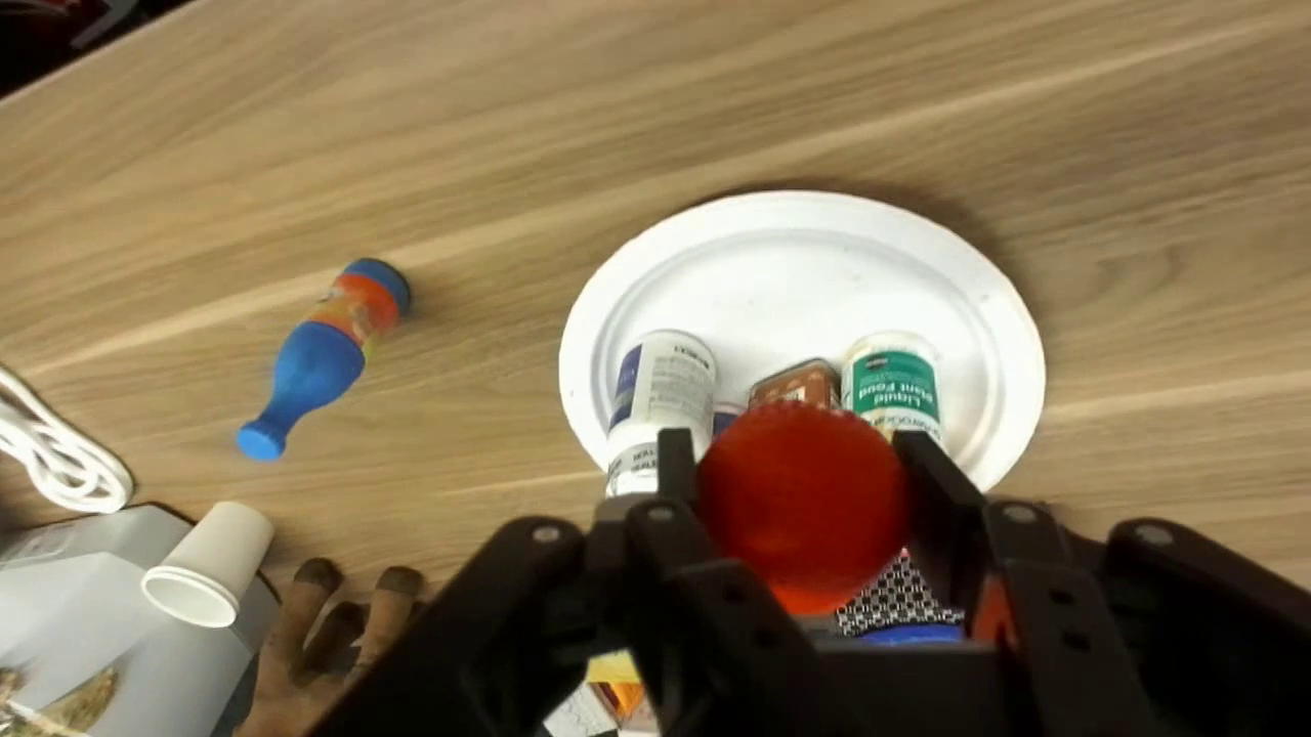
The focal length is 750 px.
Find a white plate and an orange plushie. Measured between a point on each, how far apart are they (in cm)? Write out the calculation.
White plate: at (789, 271), depth ≈ 32.4 cm
Orange plushie: at (804, 502), depth ≈ 14.2 cm
Difference in the image plane ≈ 7.4 cm
Depth difference = 32.4 − 14.2 = 18.2 cm
Total distance = √(difference in the image plane² + depth difference²) = √(7.4² + 18.2²) = 19.6 cm
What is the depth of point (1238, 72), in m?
0.247
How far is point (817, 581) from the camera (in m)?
0.143
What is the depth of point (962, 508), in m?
0.132
